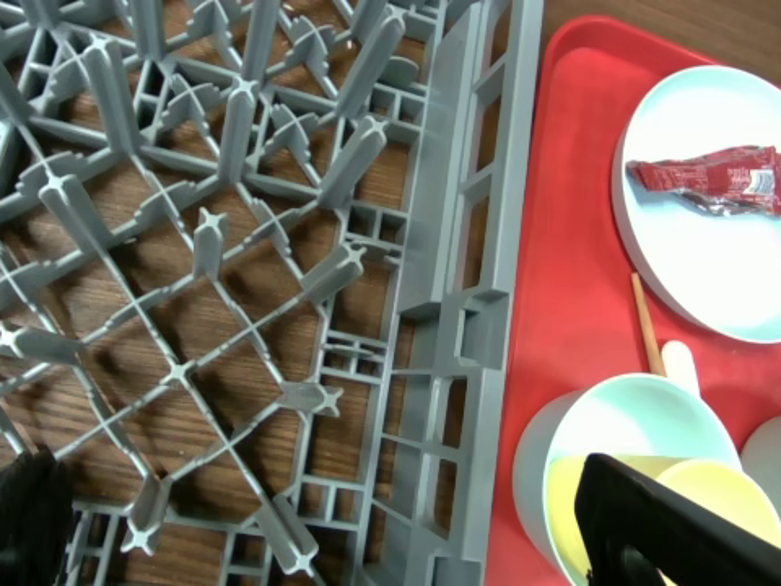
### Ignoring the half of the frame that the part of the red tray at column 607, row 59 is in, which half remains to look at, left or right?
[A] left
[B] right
[A] left

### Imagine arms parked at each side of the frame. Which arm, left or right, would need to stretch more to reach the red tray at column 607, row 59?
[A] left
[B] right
[A] left

